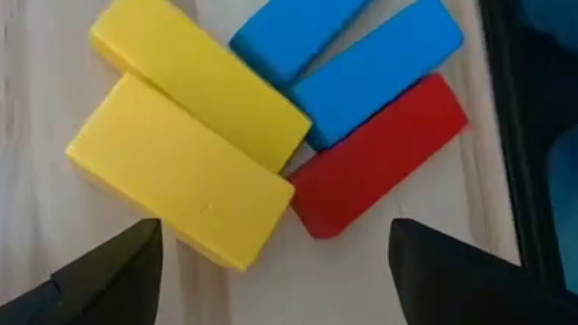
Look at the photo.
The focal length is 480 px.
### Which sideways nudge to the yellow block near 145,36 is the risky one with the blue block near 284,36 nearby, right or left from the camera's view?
right

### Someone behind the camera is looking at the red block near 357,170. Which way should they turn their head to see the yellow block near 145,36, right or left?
left

